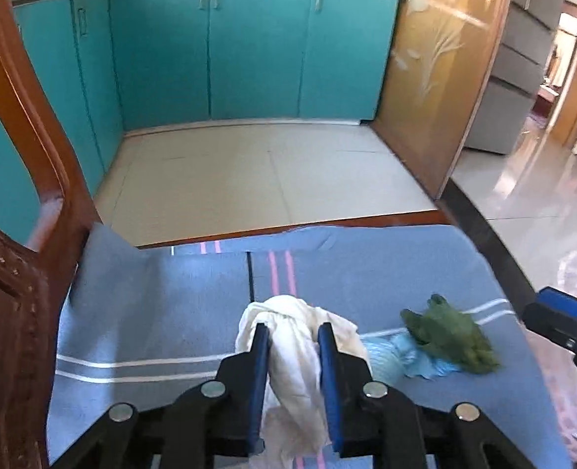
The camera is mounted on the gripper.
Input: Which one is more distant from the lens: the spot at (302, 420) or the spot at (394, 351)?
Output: Looks like the spot at (394, 351).
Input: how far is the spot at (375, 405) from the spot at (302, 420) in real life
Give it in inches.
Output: That's roughly 2.2 in.
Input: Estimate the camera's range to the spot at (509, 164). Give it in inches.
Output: It's roughly 63.2 in from the lens.
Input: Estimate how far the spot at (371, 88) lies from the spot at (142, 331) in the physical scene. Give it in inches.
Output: Close to 60.8 in.
